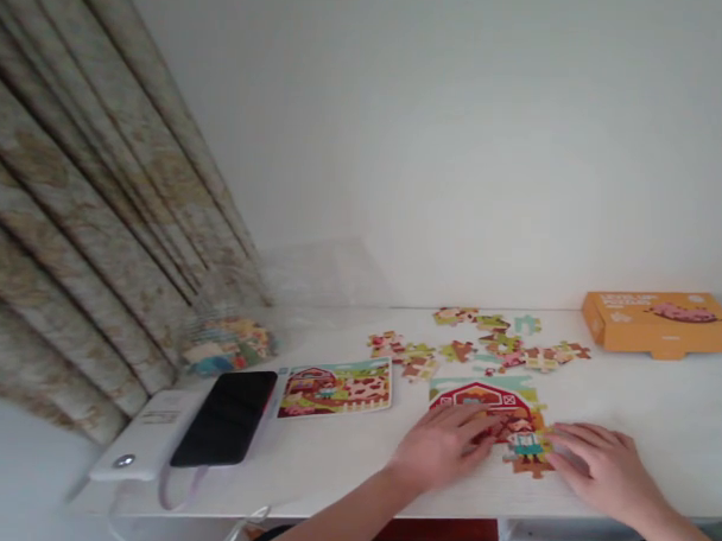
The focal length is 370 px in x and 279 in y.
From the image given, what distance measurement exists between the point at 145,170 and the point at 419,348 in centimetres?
46.0

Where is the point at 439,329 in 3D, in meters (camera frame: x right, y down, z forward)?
(0.138, 0.138, 0.648)

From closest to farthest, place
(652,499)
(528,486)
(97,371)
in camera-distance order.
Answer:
(652,499) < (528,486) < (97,371)

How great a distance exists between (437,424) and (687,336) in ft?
1.521

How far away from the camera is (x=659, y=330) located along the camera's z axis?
19.28 inches

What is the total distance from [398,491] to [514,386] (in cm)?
25.6

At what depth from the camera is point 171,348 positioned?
618 millimetres

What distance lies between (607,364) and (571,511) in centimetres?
29.9

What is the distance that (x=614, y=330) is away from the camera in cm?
50.9

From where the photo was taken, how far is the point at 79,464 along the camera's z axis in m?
0.498

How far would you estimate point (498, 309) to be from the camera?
684 mm

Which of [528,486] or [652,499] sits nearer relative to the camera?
[652,499]

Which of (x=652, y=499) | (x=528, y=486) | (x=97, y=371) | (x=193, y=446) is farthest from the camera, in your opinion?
(x=193, y=446)

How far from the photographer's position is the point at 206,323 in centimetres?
65.0

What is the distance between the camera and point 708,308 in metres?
0.505

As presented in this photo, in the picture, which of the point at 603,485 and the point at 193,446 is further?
the point at 193,446

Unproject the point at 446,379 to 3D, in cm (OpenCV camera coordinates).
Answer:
(12.5, 21.9, 52.6)

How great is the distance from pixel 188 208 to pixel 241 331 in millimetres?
242

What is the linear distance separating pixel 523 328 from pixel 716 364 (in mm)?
325

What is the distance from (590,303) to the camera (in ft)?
1.908

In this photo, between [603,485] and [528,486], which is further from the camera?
[528,486]

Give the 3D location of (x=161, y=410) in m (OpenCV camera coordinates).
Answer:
(-0.259, 0.253, 0.550)

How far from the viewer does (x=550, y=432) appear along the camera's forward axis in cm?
39.5
